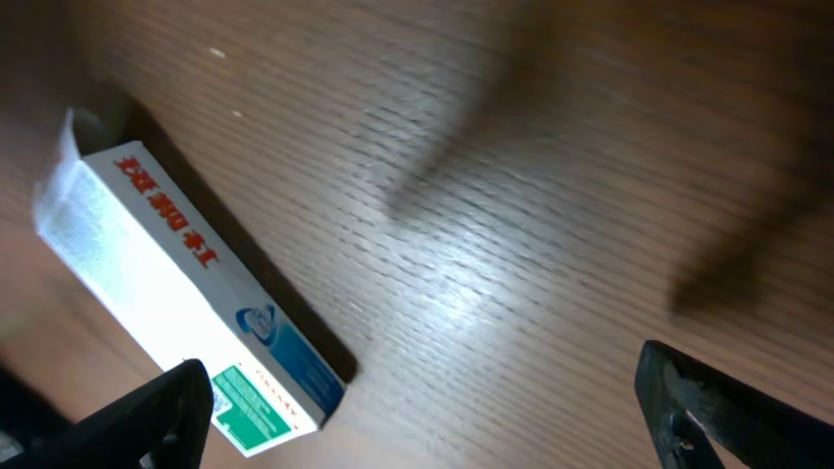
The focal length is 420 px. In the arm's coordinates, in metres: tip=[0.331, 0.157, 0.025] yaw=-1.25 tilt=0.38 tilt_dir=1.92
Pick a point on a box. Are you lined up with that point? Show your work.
Box: at (120, 223)
Going straight down, the gripper lands at: (462, 296)
Offset right in the picture ≈ -0.116 m
Offset up in the picture ≈ 0.013 m
Picture right, in the arm's axes = (cos(yaw), sin(yaw)) = (cos(-1.25), sin(-1.25)) = (0.315, -0.949)
Picture up, in the arm's axes = (-sin(yaw), cos(yaw)) = (0.949, 0.315)
Move = offset right * picture right + offset up * picture up = -0.116 * (0.315, -0.949) + 0.013 * (0.949, 0.315) = (-0.024, 0.114) m
New position = tip + move = (0.331, 0.157) + (-0.024, 0.114) = (0.307, 0.271) m
Length of the move = sqrt((-0.024)^2 + 0.114^2) = 0.116 m
Lined up (within 0.02 m)? 0.116 >= 0.02, so no
